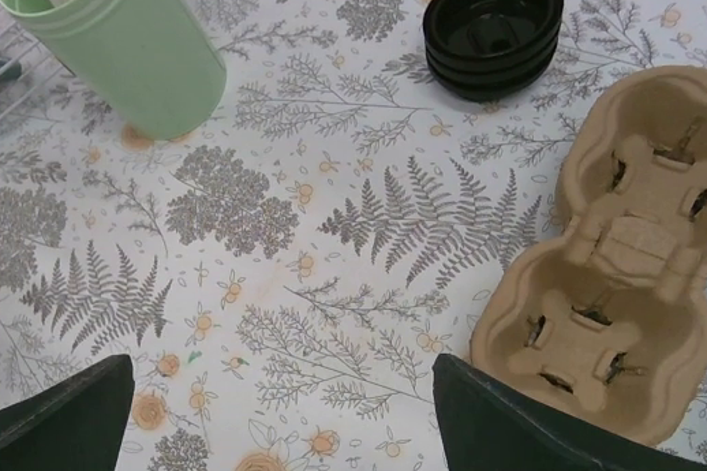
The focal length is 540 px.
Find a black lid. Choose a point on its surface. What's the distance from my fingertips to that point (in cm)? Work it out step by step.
Where the fingertips would meet: at (280, 368), depth ≈ 14.9 cm
Black lid: at (493, 21), depth ≈ 38.0 cm
Forward = object depth − fingertip depth = 38.0 − 14.9 = 23.1 cm
Right of the fingertips ≈ 15.0 cm
Down from the fingertips ≈ -21.8 cm
Total distance = √(forward² + right² + down²) = √(23.1² + 15.0² + (-21.8)²) = 35.1 cm
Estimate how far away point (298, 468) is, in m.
0.376
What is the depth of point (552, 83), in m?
0.384
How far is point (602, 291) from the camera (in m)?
0.297
